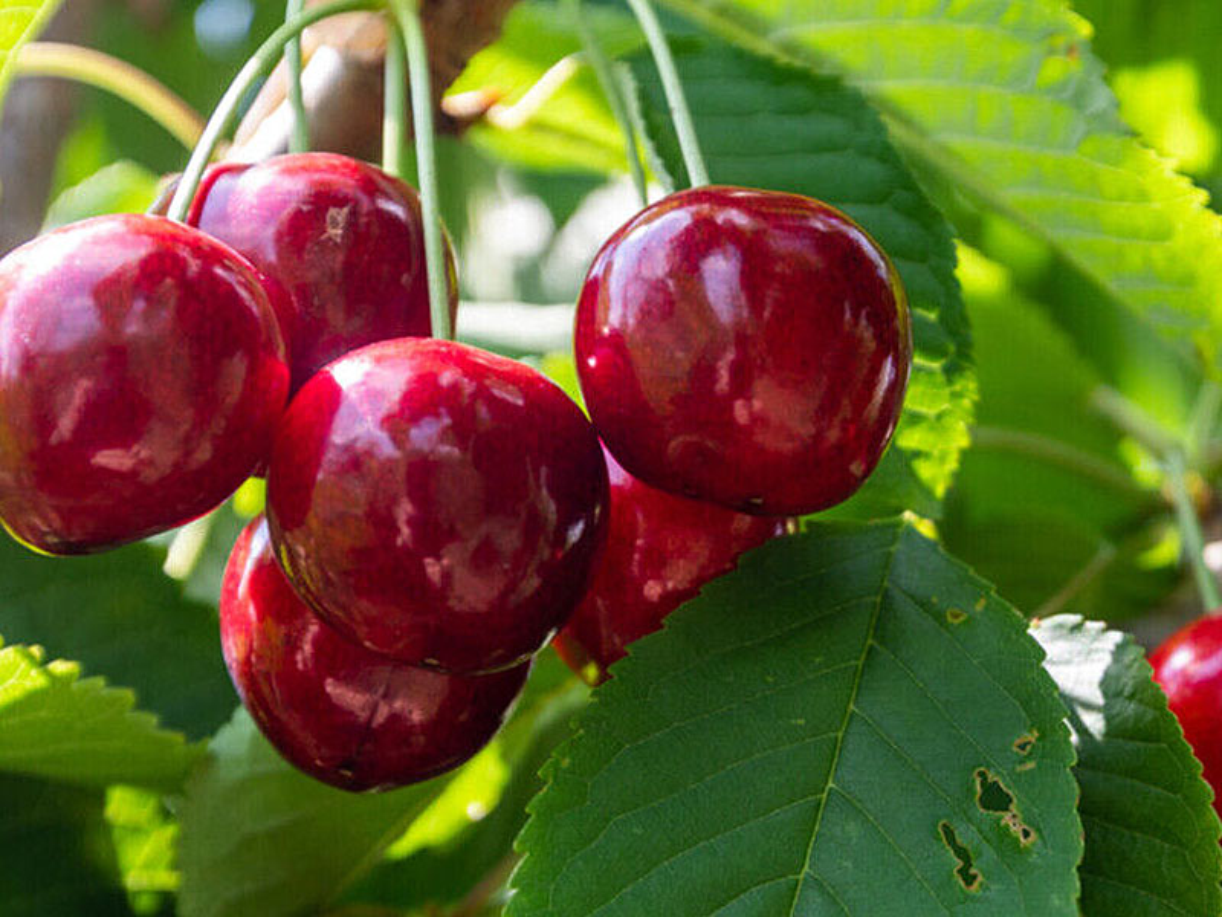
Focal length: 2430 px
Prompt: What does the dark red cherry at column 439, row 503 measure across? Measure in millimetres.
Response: 24 millimetres

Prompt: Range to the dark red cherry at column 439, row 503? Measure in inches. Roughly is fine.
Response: 7 inches

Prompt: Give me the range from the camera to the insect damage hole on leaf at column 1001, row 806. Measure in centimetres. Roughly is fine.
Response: 18 centimetres

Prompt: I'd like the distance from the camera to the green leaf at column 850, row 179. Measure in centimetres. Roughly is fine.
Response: 21 centimetres

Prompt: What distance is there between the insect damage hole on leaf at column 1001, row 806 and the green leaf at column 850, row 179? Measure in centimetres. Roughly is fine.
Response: 6 centimetres

